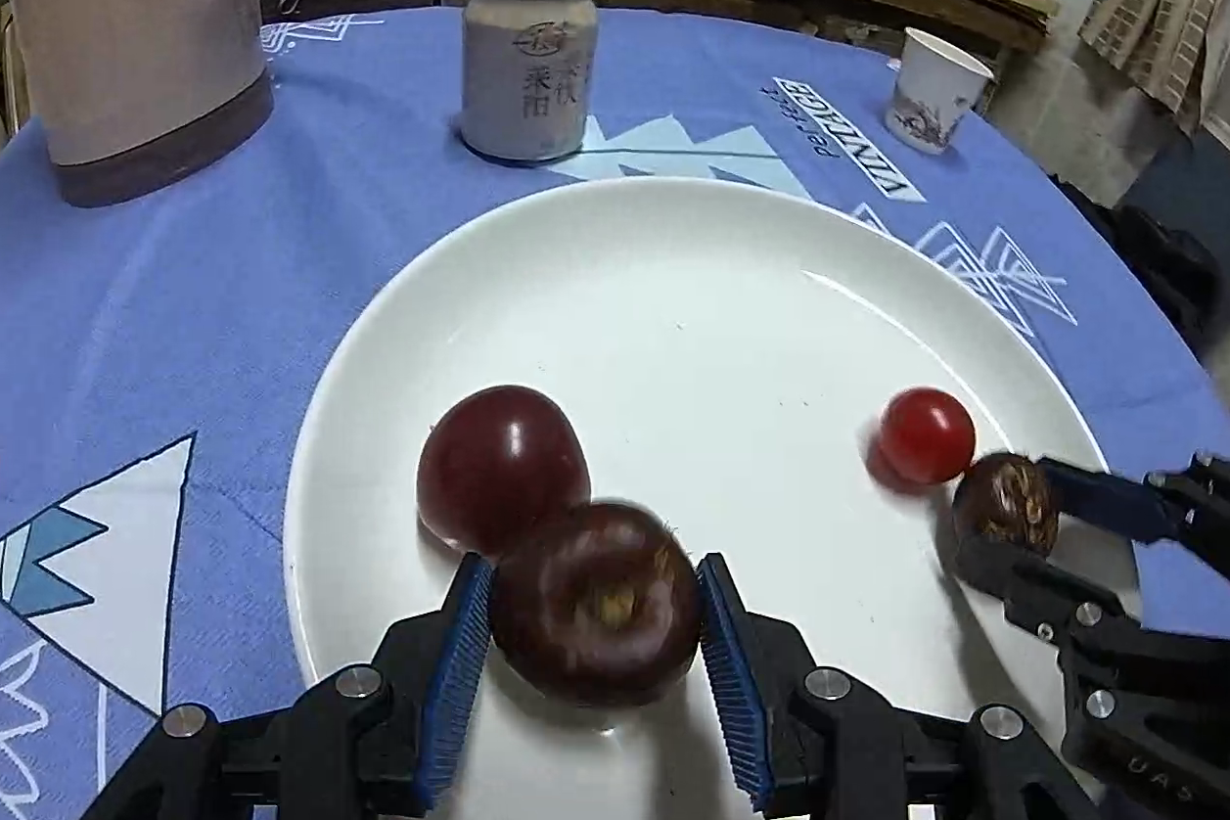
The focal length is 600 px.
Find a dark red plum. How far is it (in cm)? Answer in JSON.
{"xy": [500, 480], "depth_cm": 12.5}
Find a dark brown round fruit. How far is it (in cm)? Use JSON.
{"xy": [593, 622], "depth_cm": 10.4}
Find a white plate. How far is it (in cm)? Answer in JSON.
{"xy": [691, 299], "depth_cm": 21.2}
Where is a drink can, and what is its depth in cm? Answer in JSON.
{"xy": [531, 79], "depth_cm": 24.0}
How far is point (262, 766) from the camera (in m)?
0.060
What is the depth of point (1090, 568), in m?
0.147
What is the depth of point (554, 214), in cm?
19.4
